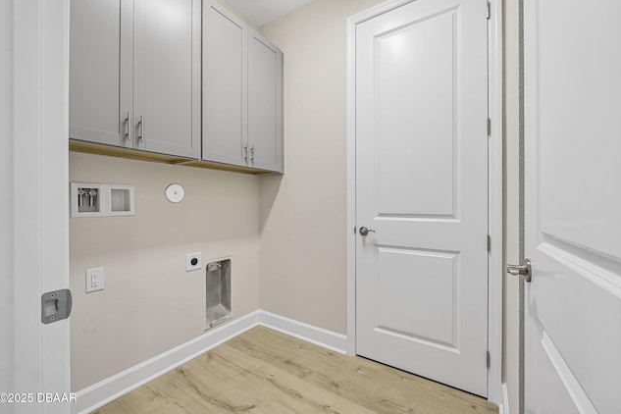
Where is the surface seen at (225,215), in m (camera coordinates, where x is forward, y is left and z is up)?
(2.20, 0.69, -0.07)

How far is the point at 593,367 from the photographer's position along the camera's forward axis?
374 mm

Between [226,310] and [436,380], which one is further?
[226,310]

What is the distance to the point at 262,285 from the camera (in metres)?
2.47

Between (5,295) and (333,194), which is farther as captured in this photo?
(333,194)

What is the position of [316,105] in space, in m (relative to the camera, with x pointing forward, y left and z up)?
(2.14, -0.05, 0.80)

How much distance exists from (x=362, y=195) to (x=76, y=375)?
75.5 inches

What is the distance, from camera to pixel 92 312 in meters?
1.46

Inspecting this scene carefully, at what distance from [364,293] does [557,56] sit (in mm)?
1667

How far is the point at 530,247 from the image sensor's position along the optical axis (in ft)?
2.50

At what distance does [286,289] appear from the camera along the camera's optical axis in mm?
2315

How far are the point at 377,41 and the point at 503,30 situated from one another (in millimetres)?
732

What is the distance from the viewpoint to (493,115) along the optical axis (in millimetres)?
1484

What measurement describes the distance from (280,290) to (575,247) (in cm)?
213

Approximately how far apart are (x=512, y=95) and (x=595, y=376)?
1175mm

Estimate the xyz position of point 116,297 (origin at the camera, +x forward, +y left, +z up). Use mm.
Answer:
(1556, 1115, -522)

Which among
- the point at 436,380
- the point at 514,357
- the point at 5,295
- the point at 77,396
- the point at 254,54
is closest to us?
the point at 5,295

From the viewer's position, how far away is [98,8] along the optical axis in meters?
1.22

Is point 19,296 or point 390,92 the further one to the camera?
point 390,92

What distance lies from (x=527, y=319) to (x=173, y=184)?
1957 millimetres

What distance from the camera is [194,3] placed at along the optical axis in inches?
63.4

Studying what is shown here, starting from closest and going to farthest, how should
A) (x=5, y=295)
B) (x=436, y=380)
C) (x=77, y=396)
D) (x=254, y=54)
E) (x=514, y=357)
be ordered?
(x=5, y=295), (x=514, y=357), (x=77, y=396), (x=436, y=380), (x=254, y=54)

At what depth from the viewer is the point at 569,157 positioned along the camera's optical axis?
47 cm
